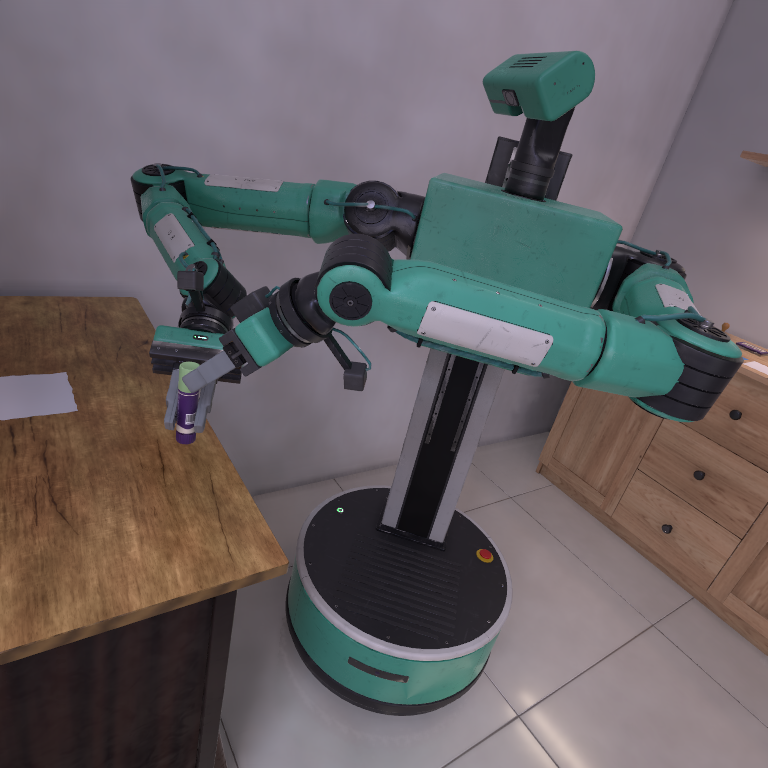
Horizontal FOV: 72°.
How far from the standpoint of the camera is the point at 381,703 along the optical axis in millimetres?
1194

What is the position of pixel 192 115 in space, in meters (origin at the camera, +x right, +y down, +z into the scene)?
(-0.430, -0.602, 1.173)

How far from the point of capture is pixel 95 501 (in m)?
0.67

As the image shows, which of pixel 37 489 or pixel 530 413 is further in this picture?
pixel 530 413

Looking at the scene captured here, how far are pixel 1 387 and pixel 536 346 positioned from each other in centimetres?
82.4

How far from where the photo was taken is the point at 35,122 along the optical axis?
3.385 feet

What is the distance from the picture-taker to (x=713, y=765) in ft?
4.38

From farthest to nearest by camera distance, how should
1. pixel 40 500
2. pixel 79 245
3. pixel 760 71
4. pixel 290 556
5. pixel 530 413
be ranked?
pixel 530 413 → pixel 760 71 → pixel 290 556 → pixel 79 245 → pixel 40 500

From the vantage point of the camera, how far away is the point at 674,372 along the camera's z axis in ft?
1.75

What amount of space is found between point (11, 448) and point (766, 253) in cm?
234.4

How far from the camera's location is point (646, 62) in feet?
6.10

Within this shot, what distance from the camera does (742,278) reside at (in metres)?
2.00

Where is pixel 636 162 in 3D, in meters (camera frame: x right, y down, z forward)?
(1.013, -0.889, 2.098)

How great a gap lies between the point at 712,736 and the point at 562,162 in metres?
1.53

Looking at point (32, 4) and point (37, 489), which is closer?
point (37, 489)

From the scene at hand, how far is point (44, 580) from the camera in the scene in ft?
1.81

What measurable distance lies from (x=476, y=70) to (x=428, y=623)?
4.900ft

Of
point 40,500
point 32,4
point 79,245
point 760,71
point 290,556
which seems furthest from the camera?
point 760,71

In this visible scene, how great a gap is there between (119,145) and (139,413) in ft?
2.13

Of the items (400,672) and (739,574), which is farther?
(739,574)

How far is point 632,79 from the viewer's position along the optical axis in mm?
1862

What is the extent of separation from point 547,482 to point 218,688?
6.087ft

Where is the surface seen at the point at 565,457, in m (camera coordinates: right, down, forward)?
(0.779, 0.316, 2.244)
